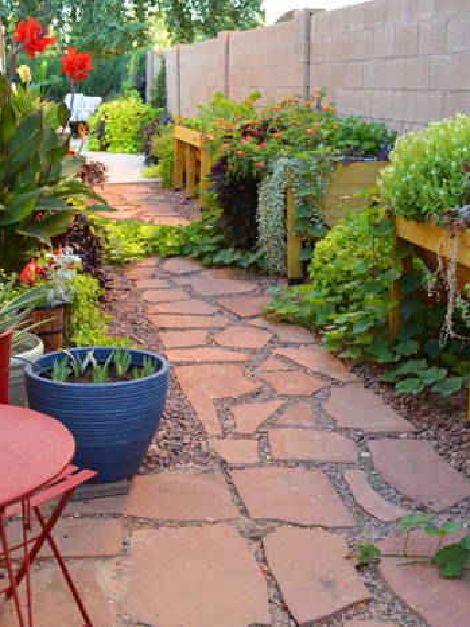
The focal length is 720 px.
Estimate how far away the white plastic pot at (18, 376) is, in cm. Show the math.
Opposite edges: (32, 335), (12, 405)
True size: about 29.2 cm
Size in the image = sqrt((32 - 12)^2 + (405 - 335)^2) = 73 px
Distance = focal length * true size / size in the image = 720 * 29.2 / 73 = 288.0 cm
